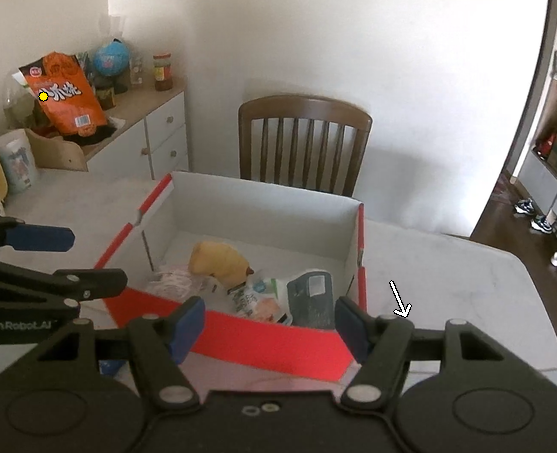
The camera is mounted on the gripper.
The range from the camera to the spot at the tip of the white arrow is 40.5 cm.
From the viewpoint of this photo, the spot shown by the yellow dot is 54.6 cm away.
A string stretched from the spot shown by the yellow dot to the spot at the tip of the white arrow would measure 84.7 cm.
